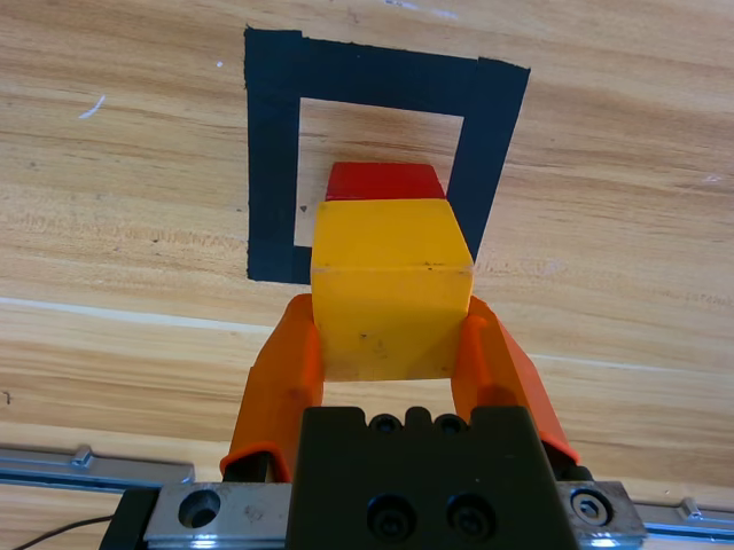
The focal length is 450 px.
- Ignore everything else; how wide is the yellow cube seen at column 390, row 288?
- 42mm.
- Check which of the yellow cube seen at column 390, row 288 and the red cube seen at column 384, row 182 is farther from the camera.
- The red cube.
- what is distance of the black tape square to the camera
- 180mm.
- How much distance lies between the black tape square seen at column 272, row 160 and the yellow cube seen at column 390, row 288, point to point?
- 92mm.
